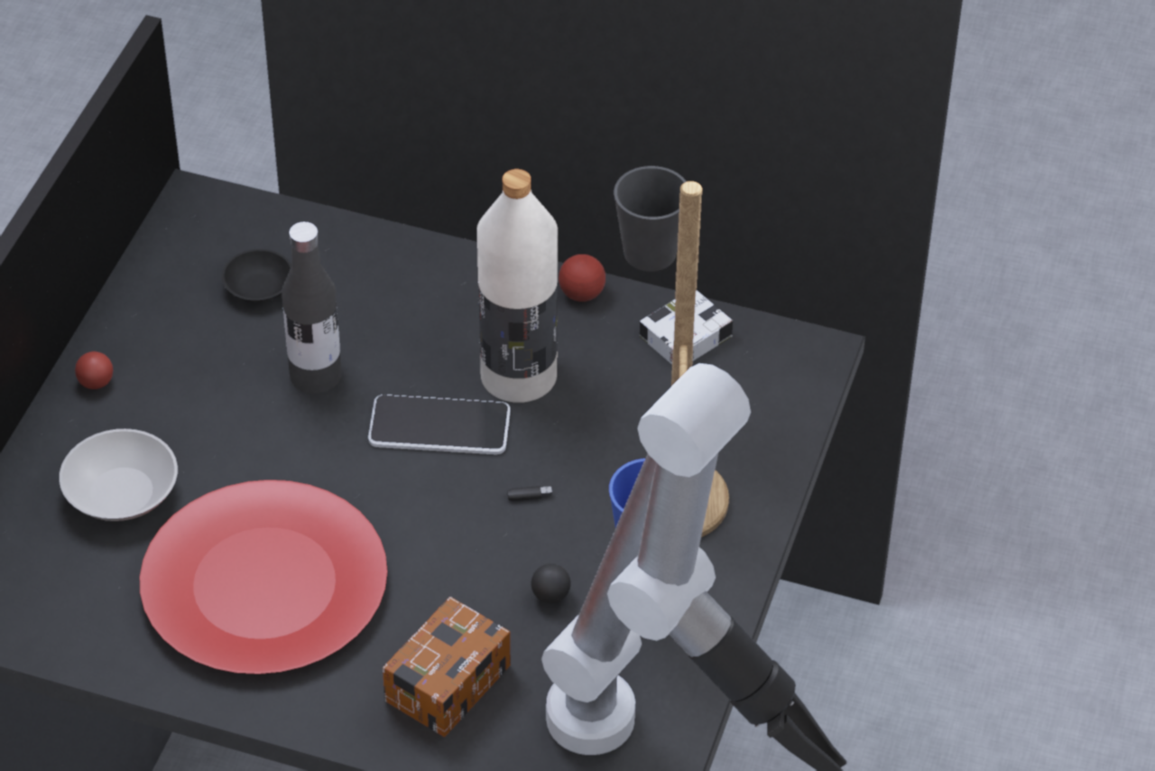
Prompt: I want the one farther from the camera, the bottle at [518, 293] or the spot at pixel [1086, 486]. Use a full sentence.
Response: Of the bottle at [518, 293] and the spot at pixel [1086, 486], the one farther from the camera is the spot at pixel [1086, 486].

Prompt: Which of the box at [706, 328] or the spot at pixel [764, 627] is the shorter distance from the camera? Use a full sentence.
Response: Between the box at [706, 328] and the spot at pixel [764, 627], the one closer to the camera is the box at [706, 328].

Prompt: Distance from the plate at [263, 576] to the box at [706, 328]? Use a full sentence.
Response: From the box at [706, 328] to the plate at [263, 576] it is 60 cm.

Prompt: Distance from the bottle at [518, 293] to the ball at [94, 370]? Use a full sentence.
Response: Between the ball at [94, 370] and the bottle at [518, 293], the distance is 50 cm.

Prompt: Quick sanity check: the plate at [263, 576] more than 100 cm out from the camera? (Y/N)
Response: Y

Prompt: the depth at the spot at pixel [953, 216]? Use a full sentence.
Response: From where the picture was taken, the spot at pixel [953, 216] is about 489 cm away.

